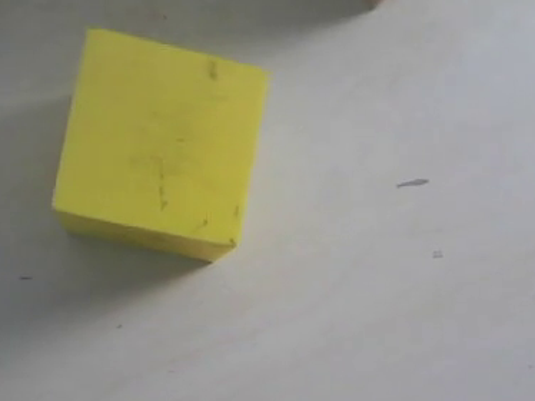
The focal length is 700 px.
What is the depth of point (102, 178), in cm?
22.6
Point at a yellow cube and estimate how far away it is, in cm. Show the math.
Position in the image: (163, 122)
Edges: (67, 126), (250, 165)
Size in pixels = √((250 − 67)² + (165 − 126)²) = 187 px
Actual size ≈ 6.0 cm
Distance from the camera = focal length × actual size / size in pixels = 700 × 6.0 / 187 = 22.5 cm
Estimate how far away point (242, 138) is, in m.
0.232
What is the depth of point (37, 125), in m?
0.282
